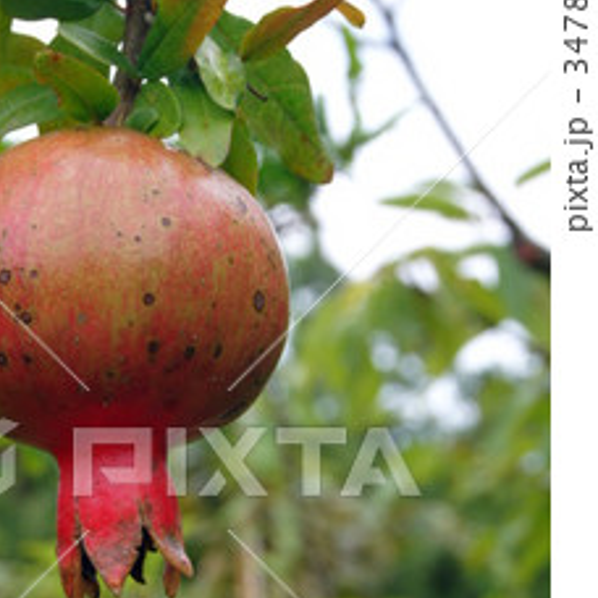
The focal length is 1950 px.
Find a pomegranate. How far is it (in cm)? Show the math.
Pixel: (108, 326)
Opposite edges: (93, 127), (135, 578)
Span in pixels = √((135 - 93)² + (578 - 127)²) = 453 px
Physical span ≈ 10.2 cm
Distance = focal length × physical span / span in pixels = 1950 × 10.2 / 453 = 43.9 cm
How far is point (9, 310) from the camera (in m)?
0.435
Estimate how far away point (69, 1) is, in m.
0.456
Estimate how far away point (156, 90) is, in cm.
45.4
